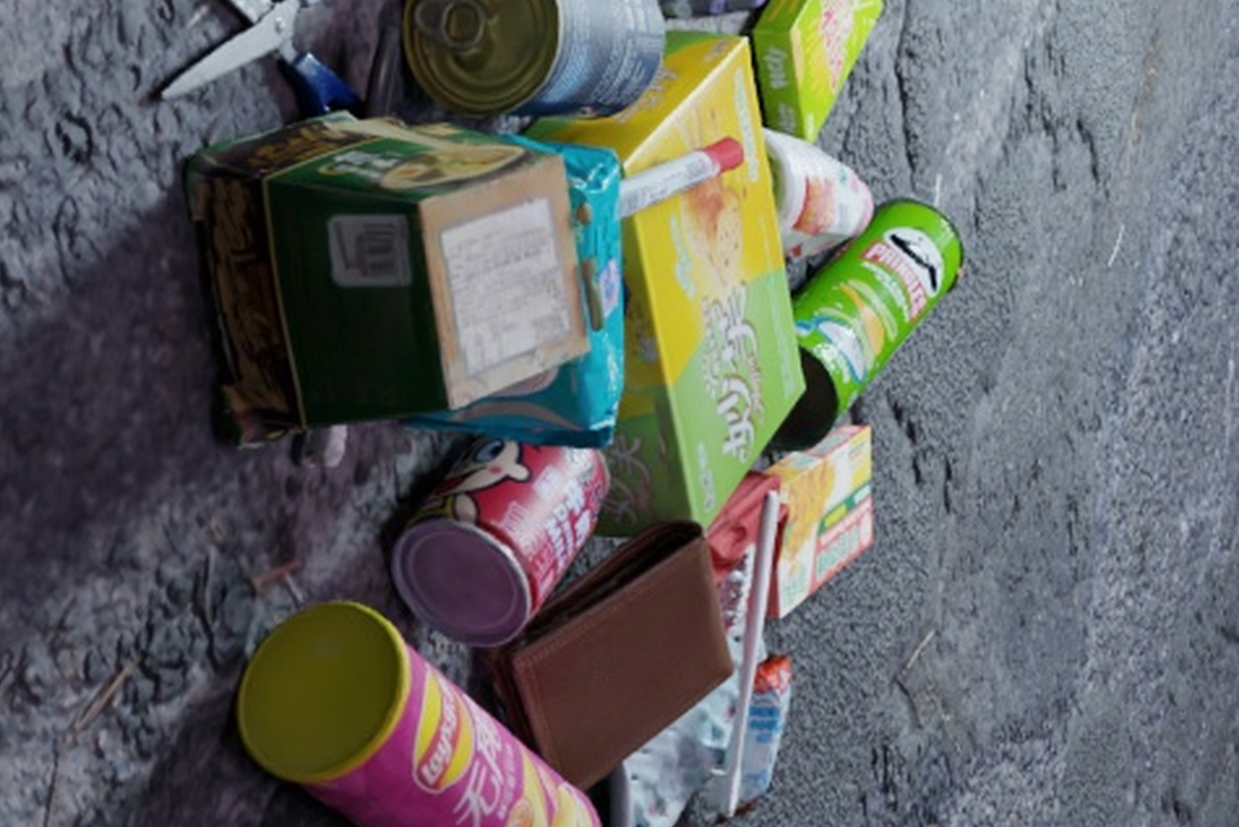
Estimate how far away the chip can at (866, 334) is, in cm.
142.5
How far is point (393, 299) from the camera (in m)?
0.84
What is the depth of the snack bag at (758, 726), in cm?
130.7
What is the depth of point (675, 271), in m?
1.14
